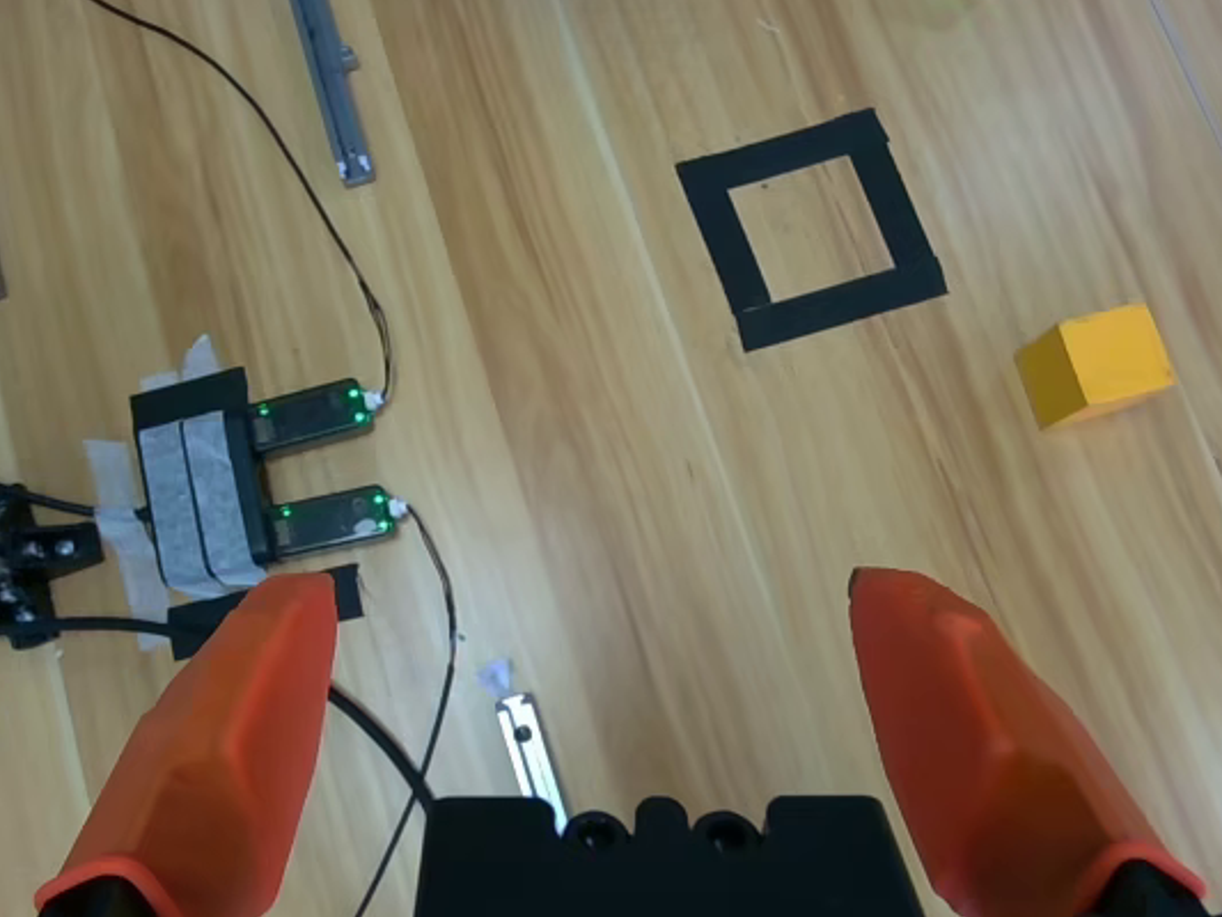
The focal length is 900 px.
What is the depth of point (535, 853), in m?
0.08
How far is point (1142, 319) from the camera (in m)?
0.38
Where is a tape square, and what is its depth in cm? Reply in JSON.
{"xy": [812, 232], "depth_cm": 43.1}
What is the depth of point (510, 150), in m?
0.44
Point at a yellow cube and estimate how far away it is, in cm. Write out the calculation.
Position in the image: (1092, 363)
Endpoints: (1077, 317), (1108, 410)
Size in pixels = sqrt((1108 - 1077)^2 + (410 - 317)^2) = 98 px
Physical size: about 4.2 cm
Depth = focal length * physical size / size in pixels = 900 * 4.2 / 98 = 38.6 cm
